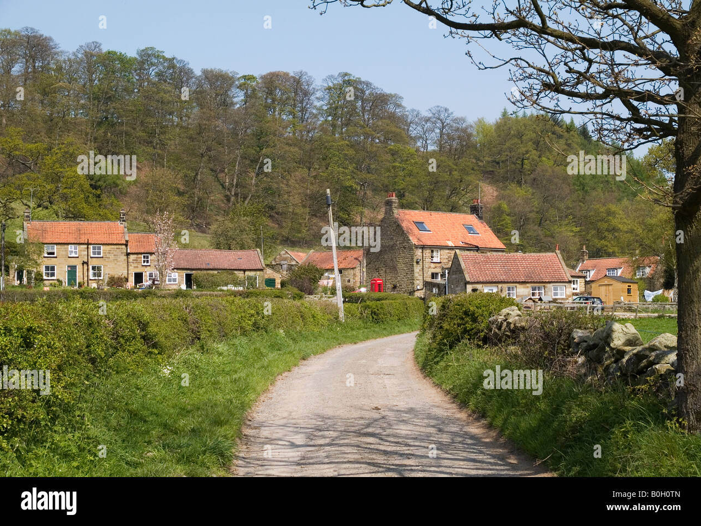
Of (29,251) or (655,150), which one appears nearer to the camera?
(655,150)

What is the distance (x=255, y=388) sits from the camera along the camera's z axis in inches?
531

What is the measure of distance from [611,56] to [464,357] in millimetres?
9946

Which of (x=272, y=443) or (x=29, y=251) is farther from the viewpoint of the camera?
(x=29, y=251)

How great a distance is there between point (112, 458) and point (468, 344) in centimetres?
1087

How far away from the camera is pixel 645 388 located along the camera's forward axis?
771 centimetres

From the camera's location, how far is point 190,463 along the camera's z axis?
7.79m

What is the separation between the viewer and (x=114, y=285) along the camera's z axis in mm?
57291

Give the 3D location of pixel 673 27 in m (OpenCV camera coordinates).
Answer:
(3.52, -2.57, 6.76)

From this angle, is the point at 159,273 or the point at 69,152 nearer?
the point at 159,273

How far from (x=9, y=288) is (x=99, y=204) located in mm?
33337

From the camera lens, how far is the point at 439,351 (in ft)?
58.4

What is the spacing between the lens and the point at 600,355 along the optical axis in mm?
9678

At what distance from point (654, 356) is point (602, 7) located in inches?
174

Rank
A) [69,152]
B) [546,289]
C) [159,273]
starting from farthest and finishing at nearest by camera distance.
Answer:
[69,152] > [159,273] > [546,289]

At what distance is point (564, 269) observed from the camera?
46.4 meters

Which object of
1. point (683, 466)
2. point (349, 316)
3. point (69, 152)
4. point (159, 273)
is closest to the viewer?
point (683, 466)

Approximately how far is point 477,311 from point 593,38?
1068 centimetres

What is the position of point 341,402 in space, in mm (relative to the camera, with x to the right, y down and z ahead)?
(-181, 2874, 12773)

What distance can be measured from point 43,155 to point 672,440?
252 ft

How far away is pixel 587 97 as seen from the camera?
6.95 metres

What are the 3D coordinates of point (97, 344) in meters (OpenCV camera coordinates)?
(-4.24, 1.36, 10.38)

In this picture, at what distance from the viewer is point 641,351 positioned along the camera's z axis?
8.47m
